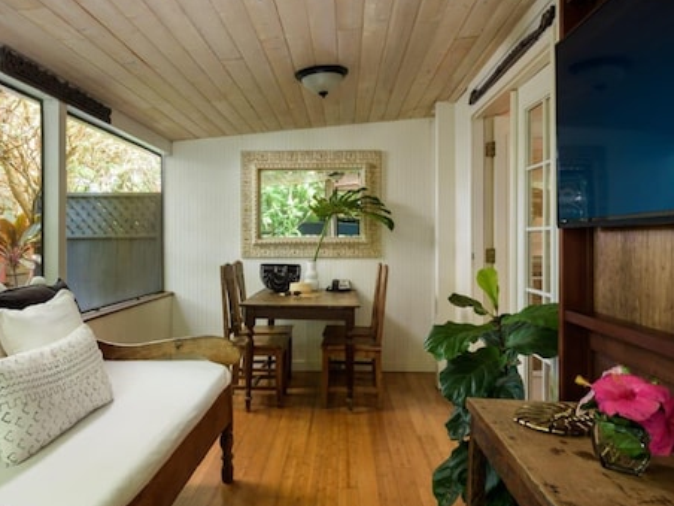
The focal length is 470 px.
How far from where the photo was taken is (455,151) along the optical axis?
12.6 feet

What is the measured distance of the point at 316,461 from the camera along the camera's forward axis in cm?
254

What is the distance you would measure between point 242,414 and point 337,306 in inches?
39.3

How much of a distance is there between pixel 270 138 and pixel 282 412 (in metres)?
2.47

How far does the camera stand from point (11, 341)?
5.42ft

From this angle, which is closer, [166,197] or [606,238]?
[606,238]

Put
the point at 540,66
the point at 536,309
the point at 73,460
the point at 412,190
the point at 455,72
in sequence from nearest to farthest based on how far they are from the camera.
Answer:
the point at 73,460
the point at 536,309
the point at 540,66
the point at 455,72
the point at 412,190

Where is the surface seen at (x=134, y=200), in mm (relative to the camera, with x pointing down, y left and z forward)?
(-458, 1772, 4057)

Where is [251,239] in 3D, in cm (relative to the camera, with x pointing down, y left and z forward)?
(-13, 81, 438)

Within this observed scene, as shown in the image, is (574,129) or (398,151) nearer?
(574,129)

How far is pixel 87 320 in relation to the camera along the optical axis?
9.80 ft

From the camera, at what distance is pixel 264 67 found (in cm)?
275

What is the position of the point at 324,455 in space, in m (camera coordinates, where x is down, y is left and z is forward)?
(1.13, 0.07, 2.61)

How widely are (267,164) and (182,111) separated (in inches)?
41.1

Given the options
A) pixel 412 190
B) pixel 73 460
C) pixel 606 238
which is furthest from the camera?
pixel 412 190

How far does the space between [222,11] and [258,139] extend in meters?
2.36

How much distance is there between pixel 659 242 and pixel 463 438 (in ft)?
3.35

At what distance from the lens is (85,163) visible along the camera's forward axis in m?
3.37

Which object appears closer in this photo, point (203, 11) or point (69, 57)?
point (203, 11)

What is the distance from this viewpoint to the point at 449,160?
3.87 m

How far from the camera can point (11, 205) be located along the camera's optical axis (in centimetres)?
257

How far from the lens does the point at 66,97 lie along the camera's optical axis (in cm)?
271

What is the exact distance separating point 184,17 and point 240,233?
2.51 meters
